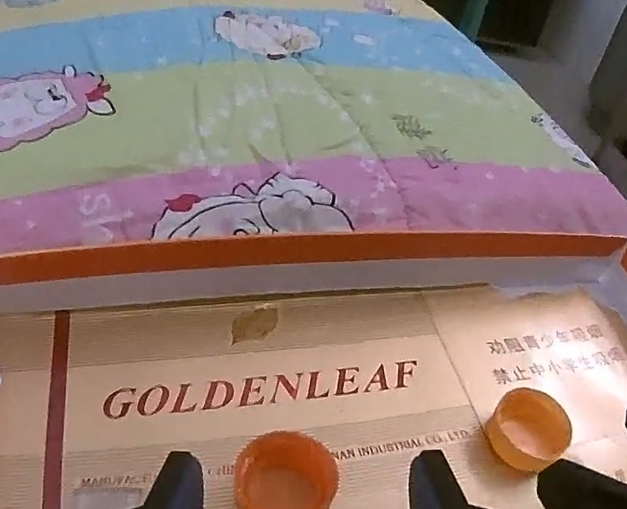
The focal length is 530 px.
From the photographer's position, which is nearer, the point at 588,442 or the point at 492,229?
the point at 588,442

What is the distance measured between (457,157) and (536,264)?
0.11 meters

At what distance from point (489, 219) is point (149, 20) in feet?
1.07

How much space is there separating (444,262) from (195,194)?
4.74 inches

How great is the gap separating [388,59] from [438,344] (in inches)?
11.13

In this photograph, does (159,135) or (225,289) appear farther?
(159,135)

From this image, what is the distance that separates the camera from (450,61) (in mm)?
434

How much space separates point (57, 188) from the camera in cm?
24.4

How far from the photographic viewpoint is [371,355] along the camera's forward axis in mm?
197

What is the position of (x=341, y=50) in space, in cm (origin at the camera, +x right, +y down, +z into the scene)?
(2.2, -16.5, 40.6)

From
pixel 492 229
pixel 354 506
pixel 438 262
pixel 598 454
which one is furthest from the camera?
pixel 492 229

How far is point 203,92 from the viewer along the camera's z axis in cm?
32.6

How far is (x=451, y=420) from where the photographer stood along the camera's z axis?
0.18 meters

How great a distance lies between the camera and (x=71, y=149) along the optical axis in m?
0.27

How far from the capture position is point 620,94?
140.6cm

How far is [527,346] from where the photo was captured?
21.2 cm

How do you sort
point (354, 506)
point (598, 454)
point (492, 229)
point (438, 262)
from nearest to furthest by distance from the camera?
point (354, 506) → point (598, 454) → point (438, 262) → point (492, 229)

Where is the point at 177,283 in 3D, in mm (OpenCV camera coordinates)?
(-50, 10, 193)

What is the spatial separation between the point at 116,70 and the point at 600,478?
360 mm

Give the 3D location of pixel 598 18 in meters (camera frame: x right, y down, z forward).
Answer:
(1.144, -1.003, 1.797)

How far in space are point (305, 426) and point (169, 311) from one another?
0.07 m

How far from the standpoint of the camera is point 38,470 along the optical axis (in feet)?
0.47

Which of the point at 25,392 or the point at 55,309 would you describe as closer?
the point at 25,392
